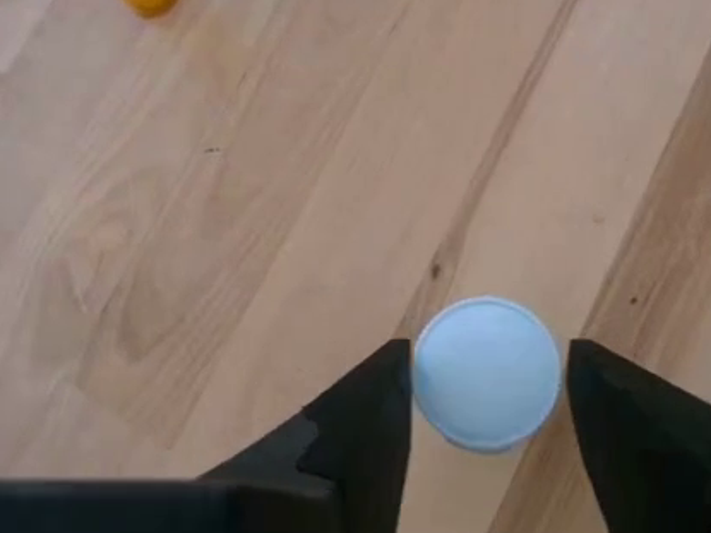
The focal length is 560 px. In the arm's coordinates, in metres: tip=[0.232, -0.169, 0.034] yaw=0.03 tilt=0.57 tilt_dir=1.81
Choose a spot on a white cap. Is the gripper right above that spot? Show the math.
White cap: pixel (487, 360)
Where the gripper would land: (484, 366)
Gap right in the picture ≈ 0.001 m
Gap up in the picture ≈ 0.000 m
Picture right, in the arm's axes = (cos(yaw), sin(yaw)) = (cos(0.03), sin(0.03)) = (1.000, 0.030)
Picture up, in the arm's axes = (-sin(yaw), cos(yaw)) = (-0.030, 1.000)
Move = gap right * picture right + gap up * picture up = 0.001 * (1.000, 0.030) + 0.000 * (-0.030, 1.000) = (0.001, 0.000) m
Target = tip + move = (0.232, -0.169) + (0.001, 0.000) = (0.233, -0.169) m
Length of the move = sqrt(0.001^2 + 0.000^2) = 0.001 m
Lined up (within 0.02 m)? 0.001 < 0.02, so yes
